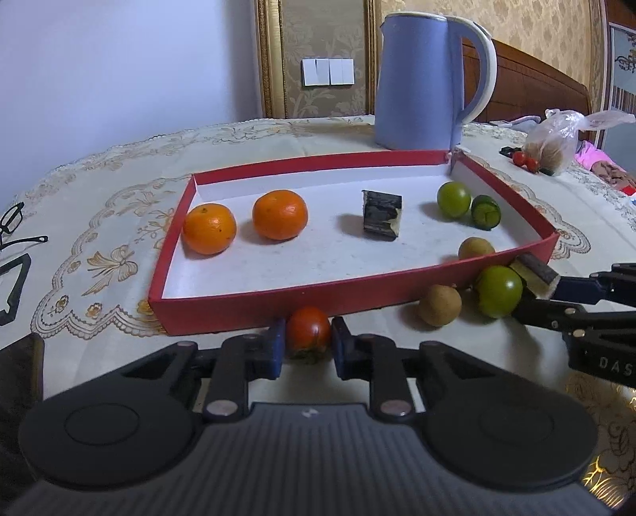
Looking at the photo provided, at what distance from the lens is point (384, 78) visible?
0.40 metres

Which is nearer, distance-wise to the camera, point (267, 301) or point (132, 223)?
point (267, 301)

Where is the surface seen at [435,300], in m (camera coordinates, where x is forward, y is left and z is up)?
(0.162, -0.074, -0.029)

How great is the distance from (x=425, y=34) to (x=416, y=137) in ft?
0.54

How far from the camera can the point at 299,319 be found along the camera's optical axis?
147mm

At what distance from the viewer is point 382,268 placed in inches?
8.51

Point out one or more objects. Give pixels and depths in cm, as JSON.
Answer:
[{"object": "worktop", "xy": [119, 167], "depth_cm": 45.7}, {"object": "red tray", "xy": [254, 296], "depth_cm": 15.4}]

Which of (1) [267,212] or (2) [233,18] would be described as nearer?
(1) [267,212]

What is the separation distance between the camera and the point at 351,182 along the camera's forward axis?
328mm

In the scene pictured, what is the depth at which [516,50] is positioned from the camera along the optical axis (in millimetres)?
940

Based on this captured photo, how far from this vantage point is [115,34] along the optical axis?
1.919 ft

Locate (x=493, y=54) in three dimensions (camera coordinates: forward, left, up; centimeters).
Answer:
(28.7, -25.9, 27.6)

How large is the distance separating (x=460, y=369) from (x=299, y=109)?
933 mm

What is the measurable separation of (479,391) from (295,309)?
118 millimetres

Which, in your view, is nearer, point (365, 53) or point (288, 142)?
point (288, 142)

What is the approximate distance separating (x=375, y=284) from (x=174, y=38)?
968 mm

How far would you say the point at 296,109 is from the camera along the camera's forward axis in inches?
34.15

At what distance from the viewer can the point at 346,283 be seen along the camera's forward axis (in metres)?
0.16
